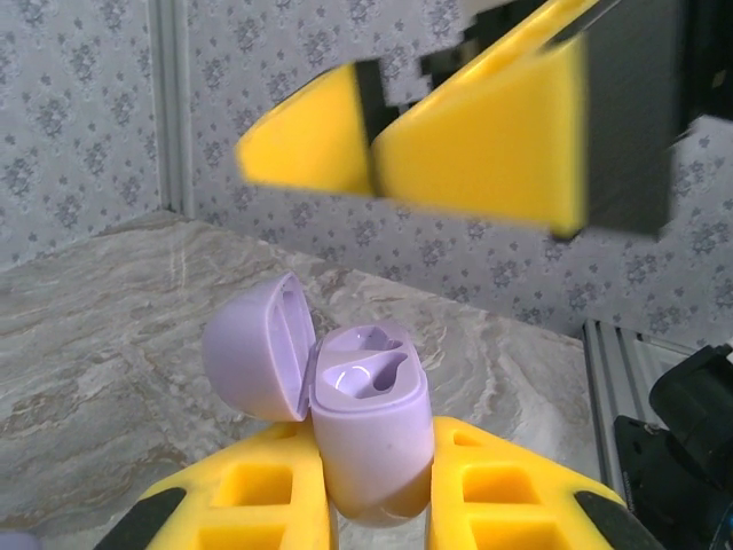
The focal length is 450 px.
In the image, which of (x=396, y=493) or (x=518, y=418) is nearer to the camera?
(x=396, y=493)

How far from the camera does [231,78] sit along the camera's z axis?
70.7 centimetres

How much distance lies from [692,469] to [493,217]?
1.275ft

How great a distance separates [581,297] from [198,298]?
540 mm

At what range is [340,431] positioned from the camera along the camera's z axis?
68 millimetres

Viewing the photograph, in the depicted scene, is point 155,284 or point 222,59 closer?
point 155,284

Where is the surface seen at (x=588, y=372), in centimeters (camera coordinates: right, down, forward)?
(27.0, 12.2, 55.9)

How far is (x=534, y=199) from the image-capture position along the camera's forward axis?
0.283 ft

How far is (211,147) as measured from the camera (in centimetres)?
77.0

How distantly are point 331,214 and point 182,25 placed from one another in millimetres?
369

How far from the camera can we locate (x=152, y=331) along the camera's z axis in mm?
494

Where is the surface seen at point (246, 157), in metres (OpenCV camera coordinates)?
(-0.047, -0.044, 0.169)

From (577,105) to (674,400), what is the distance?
350 millimetres

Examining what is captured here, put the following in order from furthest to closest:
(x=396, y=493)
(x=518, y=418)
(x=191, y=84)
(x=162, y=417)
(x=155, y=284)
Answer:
(x=191, y=84) → (x=155, y=284) → (x=518, y=418) → (x=162, y=417) → (x=396, y=493)

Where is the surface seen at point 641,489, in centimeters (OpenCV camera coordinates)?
(23.9, 18.9, 39.3)

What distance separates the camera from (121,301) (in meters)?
0.53

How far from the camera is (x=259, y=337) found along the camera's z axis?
69 mm

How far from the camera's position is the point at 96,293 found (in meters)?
0.54

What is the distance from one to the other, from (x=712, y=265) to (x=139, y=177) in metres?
0.87

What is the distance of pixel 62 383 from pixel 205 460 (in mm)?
437

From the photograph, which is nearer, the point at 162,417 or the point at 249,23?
the point at 162,417

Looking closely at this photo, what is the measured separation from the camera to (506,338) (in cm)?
59.5

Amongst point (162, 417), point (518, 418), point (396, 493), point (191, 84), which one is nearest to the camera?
point (396, 493)
